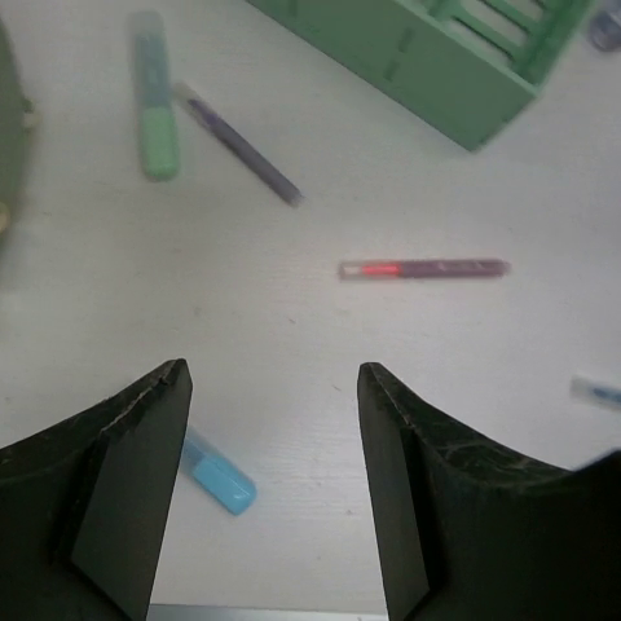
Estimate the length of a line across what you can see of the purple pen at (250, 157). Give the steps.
Real size: about 12.2 cm
Endpoints: (175, 86), (298, 202)
Size in pixels = sqrt((298 - 175)^2 + (202 - 86)^2) = 169 px
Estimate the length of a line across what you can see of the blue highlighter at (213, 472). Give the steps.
Real size: about 2.4 cm
Endpoints: (201, 487), (226, 458)
Size in pixels = sqrt((226 - 201)^2 + (487 - 458)^2) = 38 px
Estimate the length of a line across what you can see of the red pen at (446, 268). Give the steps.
Real size: about 12.2 cm
Endpoints: (339, 270), (508, 267)
Size in pixels = sqrt((508 - 339)^2 + (270 - 267)^2) = 169 px
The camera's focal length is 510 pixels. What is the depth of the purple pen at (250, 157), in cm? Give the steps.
Distance = focal length * real size / size in pixels = 510 * 12.2 / 169 = 36.8 cm
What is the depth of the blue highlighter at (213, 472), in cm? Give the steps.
Distance = focal length * real size / size in pixels = 510 * 2.4 / 38 = 32.2 cm
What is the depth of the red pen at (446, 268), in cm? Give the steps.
Distance = focal length * real size / size in pixels = 510 * 12.2 / 169 = 36.8 cm
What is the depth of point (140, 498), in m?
0.11
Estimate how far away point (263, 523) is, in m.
0.35
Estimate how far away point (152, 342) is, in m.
0.35
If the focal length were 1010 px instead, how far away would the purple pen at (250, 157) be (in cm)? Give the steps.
Distance = focal length * real size / size in pixels = 1010 * 12.2 / 169 = 72.9 cm
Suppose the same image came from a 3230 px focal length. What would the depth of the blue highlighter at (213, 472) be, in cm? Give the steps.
Distance = focal length * real size / size in pixels = 3230 * 2.4 / 38 = 204.0 cm
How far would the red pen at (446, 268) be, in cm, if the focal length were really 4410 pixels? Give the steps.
Distance = focal length * real size / size in pixels = 4410 * 12.2 / 169 = 318.4 cm
